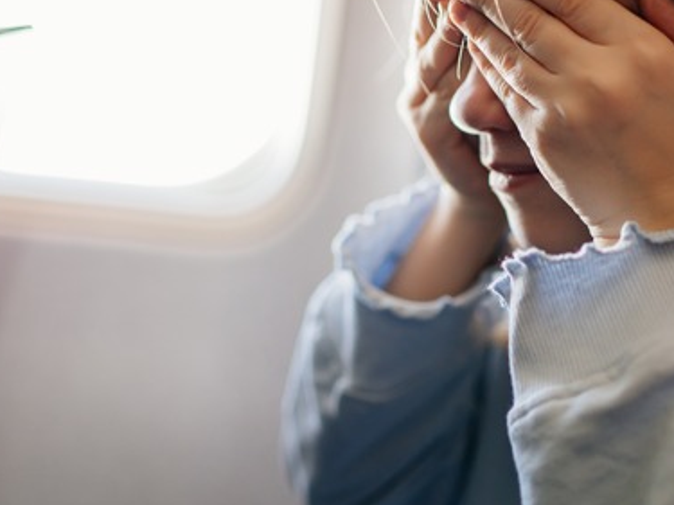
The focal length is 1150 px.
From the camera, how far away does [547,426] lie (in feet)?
1.77

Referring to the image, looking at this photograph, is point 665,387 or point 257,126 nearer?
point 665,387

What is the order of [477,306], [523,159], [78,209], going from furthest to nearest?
[78,209] → [477,306] → [523,159]

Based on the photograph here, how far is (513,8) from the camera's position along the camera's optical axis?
0.58 m

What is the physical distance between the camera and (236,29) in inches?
40.9

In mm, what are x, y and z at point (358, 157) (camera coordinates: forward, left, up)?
(1005, -19, 84)

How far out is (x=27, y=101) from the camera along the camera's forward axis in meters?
1.07

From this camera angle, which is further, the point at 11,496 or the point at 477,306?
the point at 11,496

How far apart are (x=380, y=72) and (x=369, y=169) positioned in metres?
0.09

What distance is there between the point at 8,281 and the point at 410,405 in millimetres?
406

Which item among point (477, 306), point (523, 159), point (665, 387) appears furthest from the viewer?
point (477, 306)

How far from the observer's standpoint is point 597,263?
555 millimetres

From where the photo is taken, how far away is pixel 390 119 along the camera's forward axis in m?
1.00

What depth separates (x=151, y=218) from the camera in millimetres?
1019

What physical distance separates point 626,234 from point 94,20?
646mm

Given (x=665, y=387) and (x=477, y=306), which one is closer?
(x=665, y=387)

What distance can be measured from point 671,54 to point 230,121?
0.56 m

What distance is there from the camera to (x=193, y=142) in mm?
1059

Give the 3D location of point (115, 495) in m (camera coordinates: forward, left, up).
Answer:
(1.05, 0.20, -0.22)

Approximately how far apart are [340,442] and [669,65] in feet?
1.37

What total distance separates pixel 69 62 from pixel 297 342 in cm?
33

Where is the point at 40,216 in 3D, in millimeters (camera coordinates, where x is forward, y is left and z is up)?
(1021, 260, 32)

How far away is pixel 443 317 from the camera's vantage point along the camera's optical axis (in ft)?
2.69
